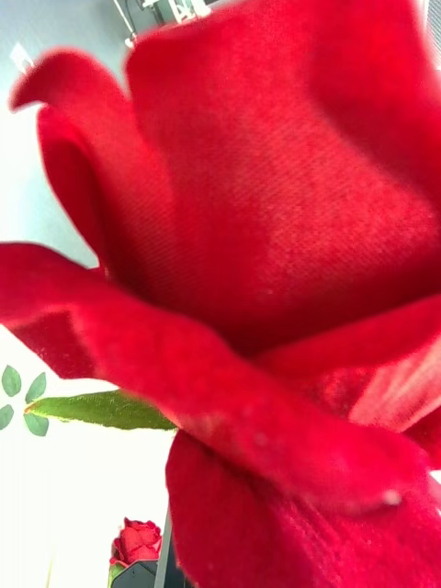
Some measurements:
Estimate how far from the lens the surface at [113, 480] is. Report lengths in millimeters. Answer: 647 millimeters
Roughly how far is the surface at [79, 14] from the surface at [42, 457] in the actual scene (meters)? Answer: 3.377 meters
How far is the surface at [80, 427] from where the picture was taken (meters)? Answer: 0.599 meters
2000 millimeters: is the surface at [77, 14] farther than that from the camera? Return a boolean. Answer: true
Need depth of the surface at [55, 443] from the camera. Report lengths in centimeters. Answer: 54.0 centimeters
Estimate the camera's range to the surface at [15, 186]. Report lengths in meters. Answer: 1.581 meters
